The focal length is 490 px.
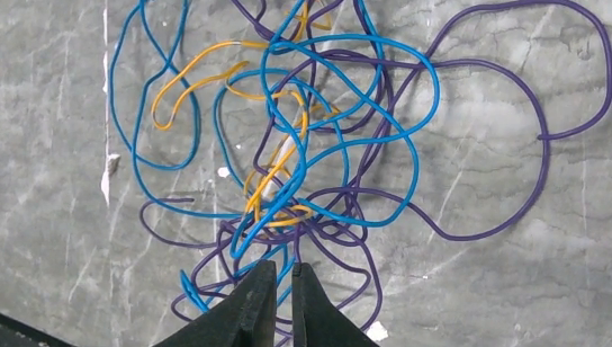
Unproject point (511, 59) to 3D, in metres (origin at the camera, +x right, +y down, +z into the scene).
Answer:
(0.075, -0.041, 0.181)

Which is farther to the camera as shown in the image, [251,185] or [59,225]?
[59,225]

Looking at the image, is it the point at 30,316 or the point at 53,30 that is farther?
the point at 30,316

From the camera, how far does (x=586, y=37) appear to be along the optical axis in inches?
6.66

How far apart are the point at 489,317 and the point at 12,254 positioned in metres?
0.32

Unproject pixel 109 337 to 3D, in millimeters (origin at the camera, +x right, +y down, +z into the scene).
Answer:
(-124, 104, 300)

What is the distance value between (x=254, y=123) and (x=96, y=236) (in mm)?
136

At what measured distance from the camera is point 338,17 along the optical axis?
0.21 metres

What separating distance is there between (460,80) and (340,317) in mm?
125

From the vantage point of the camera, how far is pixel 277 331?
0.24 m

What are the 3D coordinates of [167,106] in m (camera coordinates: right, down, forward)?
(-0.073, -0.035, 0.258)

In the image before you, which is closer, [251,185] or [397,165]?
[397,165]

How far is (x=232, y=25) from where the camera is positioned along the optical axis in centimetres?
23.5

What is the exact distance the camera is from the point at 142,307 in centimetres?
28.3

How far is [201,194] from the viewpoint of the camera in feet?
0.83

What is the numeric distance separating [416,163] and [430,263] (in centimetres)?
4.4

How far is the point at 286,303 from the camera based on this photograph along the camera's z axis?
0.24 meters

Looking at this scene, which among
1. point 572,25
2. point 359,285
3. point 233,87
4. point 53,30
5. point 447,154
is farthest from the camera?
point 53,30

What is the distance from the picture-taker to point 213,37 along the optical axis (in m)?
0.24

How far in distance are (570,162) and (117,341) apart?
26.9cm

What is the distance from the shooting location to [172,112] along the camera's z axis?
257 millimetres

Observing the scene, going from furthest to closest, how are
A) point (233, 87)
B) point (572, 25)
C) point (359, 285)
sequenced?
point (233, 87) > point (359, 285) > point (572, 25)

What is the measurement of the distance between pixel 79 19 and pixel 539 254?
10.49 inches
